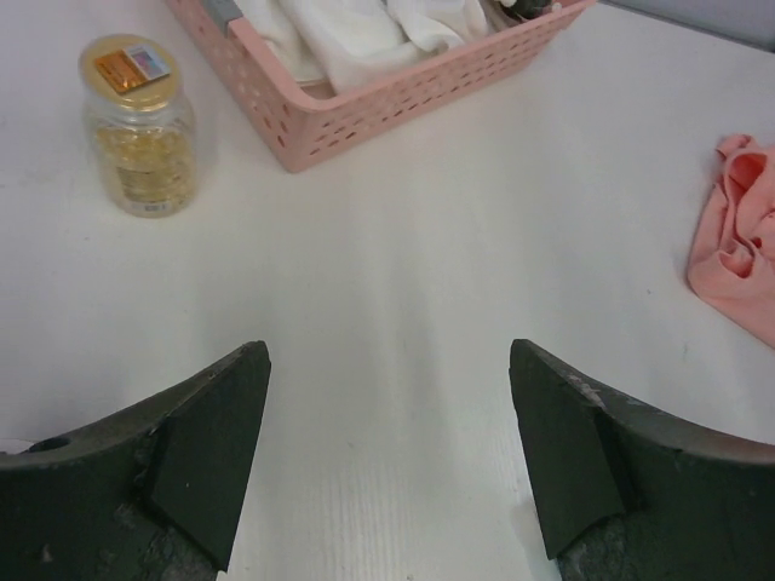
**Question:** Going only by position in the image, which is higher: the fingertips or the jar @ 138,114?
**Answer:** the jar @ 138,114

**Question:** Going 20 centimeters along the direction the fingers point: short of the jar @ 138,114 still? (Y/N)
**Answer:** N

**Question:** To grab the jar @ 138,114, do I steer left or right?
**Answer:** left

